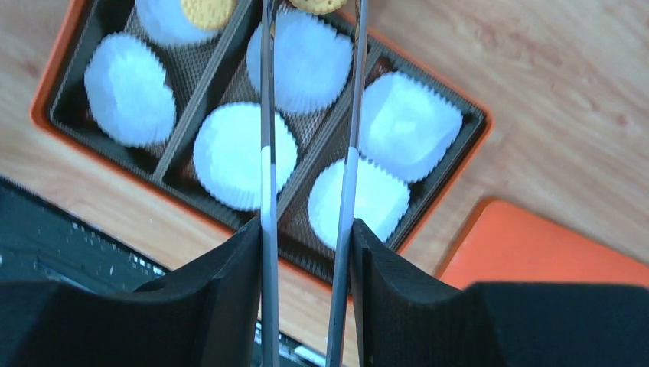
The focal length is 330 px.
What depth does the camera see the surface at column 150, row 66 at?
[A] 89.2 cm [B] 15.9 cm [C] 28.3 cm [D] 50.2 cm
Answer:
C
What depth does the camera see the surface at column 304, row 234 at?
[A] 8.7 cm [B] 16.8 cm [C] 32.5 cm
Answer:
C
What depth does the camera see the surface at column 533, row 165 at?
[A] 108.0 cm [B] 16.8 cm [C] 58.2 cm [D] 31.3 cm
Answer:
D
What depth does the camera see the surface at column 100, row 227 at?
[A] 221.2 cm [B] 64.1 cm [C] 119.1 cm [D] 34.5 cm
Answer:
D
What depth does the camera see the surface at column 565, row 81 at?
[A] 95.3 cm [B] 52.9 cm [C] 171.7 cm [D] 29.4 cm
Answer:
D
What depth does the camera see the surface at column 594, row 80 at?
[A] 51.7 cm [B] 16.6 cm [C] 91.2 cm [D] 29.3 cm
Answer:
D
